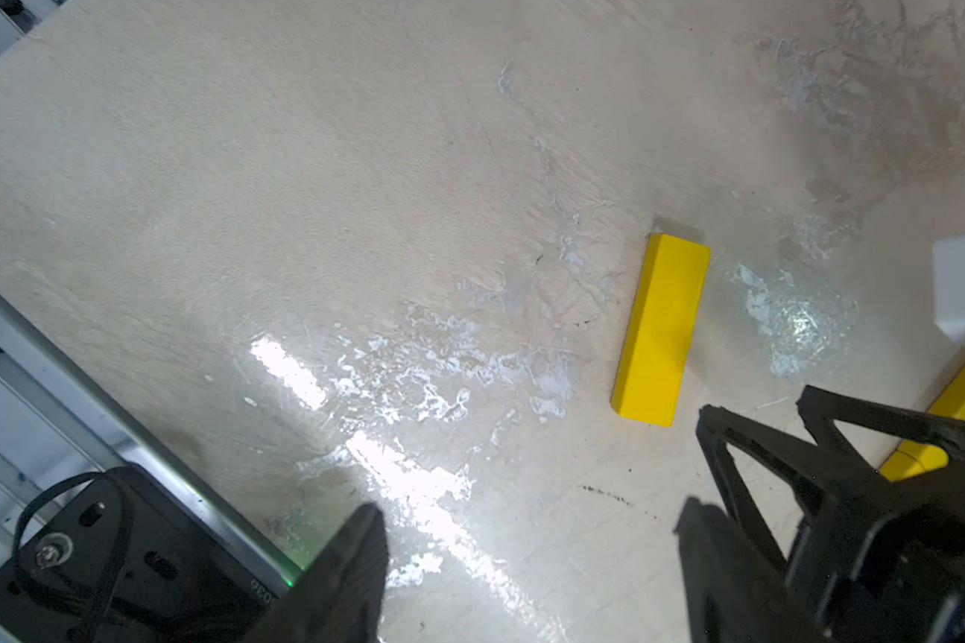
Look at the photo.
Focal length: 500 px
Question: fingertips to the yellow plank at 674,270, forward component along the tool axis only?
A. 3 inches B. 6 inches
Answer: B. 6 inches

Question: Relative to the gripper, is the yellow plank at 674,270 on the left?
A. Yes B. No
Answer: B. No

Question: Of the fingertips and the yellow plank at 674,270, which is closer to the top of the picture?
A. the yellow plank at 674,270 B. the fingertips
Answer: A. the yellow plank at 674,270

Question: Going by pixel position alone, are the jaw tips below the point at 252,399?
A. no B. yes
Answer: B. yes

